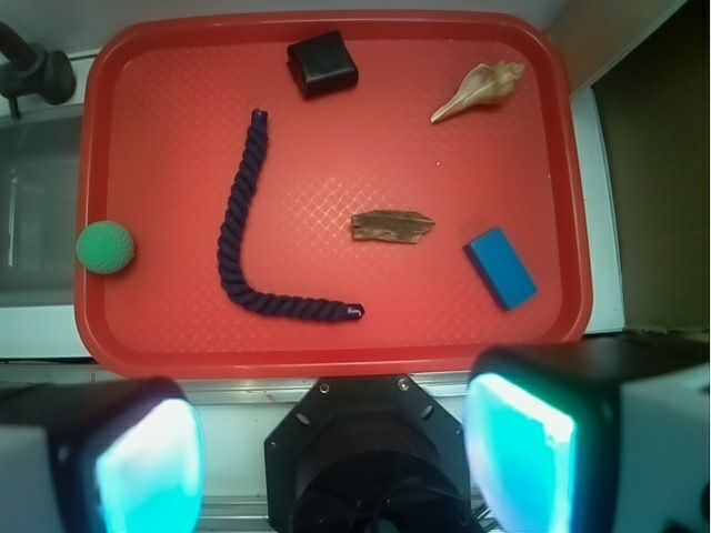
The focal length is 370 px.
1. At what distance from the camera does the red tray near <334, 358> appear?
26.7 centimetres
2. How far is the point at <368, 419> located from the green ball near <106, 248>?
21.8 centimetres
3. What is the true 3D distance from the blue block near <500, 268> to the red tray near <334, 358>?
14.0 centimetres
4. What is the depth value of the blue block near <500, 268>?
27.1 centimetres
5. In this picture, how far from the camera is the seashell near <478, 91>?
28.1 centimetres
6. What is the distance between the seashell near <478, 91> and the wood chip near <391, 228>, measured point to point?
13.1 centimetres
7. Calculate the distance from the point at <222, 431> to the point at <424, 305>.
17.8 centimetres
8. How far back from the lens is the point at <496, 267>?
27.2 centimetres
